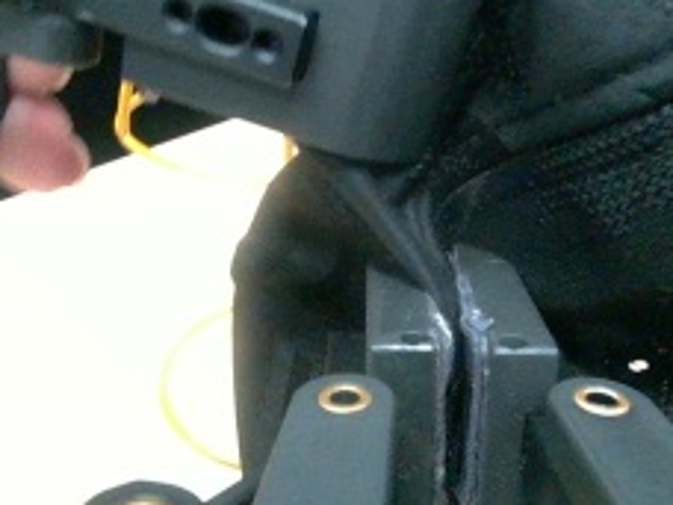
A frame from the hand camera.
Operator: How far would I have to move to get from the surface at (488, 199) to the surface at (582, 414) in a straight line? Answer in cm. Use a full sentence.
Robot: The segment joining the surface at (488, 199) and the surface at (582, 414) has a length of 6.2 cm.
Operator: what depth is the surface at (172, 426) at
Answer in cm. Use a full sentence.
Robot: The distance between the camera and the surface at (172, 426) comes out to 37.8 cm.
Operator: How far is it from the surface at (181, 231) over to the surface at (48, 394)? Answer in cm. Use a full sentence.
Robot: The direct distance between the surface at (181, 231) and the surface at (48, 394) works out to 20.3 cm.
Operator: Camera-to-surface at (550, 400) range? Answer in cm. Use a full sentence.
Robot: The distance between the camera and the surface at (550, 400) comes out to 7.4 cm.
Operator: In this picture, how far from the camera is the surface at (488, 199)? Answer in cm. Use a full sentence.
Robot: In this image, the depth of the surface at (488, 199) is roughly 12.6 cm.
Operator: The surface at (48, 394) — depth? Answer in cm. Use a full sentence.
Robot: The surface at (48, 394) is at a depth of 39.4 cm.
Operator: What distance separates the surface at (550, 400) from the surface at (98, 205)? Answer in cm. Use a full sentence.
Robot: The vector from the surface at (550, 400) to the surface at (98, 205) has a length of 57.6 cm.
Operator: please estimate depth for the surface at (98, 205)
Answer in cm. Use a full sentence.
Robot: The distance between the lens and the surface at (98, 205) is 59.4 cm.
